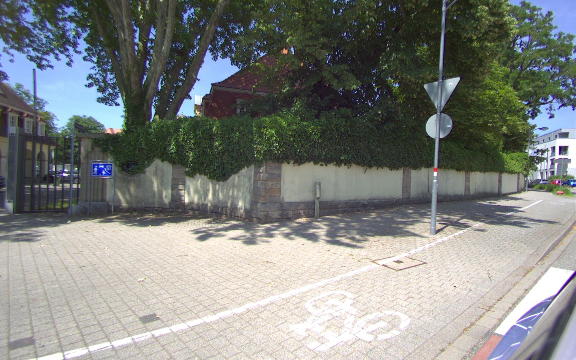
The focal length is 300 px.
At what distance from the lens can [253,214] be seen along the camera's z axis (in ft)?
29.0

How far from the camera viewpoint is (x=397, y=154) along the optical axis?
1128 centimetres

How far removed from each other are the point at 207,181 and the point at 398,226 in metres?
6.38

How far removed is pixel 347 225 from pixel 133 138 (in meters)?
8.42

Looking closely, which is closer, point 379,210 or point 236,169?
point 236,169

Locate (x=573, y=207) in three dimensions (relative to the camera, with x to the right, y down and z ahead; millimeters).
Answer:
(12518, 1296, 12882)

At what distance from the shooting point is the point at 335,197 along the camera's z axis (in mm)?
10022

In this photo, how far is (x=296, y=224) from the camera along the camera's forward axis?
819cm

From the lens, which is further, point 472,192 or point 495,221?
point 472,192

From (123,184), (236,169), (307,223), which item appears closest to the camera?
(307,223)

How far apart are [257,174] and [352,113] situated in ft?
17.5

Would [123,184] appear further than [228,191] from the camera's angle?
Yes

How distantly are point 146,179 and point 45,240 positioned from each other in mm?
5046

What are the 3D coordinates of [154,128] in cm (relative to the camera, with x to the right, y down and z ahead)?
(-492, -176, 1126)

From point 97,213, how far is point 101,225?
3.19 metres

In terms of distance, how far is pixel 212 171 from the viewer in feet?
33.6

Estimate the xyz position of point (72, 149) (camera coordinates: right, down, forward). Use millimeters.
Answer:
(-8001, -977, 11255)

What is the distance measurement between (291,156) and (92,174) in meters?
6.96

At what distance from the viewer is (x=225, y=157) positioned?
979 centimetres

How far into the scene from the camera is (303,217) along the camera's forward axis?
364 inches

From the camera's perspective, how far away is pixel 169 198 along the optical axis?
36.5 ft

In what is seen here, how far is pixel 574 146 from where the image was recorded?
2798 inches

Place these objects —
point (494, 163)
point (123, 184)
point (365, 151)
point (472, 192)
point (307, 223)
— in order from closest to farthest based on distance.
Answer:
point (307, 223), point (365, 151), point (123, 184), point (472, 192), point (494, 163)
